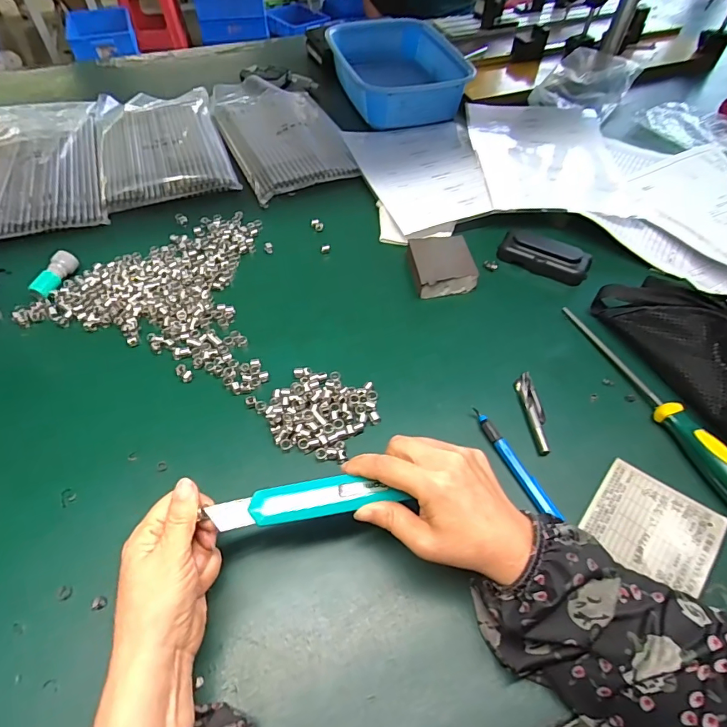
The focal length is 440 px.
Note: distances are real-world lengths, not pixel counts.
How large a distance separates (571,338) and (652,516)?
0.196 metres

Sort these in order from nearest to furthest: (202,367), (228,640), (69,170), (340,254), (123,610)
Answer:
(123,610) → (228,640) → (202,367) → (340,254) → (69,170)

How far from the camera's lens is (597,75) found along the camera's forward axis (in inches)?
34.21

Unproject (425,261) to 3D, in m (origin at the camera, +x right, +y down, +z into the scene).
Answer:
(0.074, -0.121, 0.526)

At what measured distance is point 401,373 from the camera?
1.530ft

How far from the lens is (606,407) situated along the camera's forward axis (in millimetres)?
436

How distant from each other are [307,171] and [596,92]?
0.623 m

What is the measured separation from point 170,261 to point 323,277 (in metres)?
0.187

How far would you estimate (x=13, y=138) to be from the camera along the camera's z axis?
2.203 feet

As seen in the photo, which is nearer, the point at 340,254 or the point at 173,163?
the point at 340,254

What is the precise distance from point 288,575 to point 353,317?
0.936 feet

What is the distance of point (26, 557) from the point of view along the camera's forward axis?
1.129ft

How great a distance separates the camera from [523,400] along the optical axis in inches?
17.01

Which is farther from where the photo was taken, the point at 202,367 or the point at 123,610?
the point at 202,367

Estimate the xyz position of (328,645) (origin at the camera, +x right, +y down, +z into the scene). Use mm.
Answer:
(-25, 198, 311)

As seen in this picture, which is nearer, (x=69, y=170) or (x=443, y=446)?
(x=443, y=446)

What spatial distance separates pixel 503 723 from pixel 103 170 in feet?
2.602

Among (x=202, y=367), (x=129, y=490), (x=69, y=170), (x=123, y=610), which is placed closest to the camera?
(x=123, y=610)

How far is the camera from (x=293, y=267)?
0.562 m

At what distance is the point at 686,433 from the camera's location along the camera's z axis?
401 millimetres

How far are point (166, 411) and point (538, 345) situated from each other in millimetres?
391

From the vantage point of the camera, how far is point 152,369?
0.452 metres

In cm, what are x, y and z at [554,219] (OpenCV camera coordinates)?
(26.9, -20.3, 62.5)
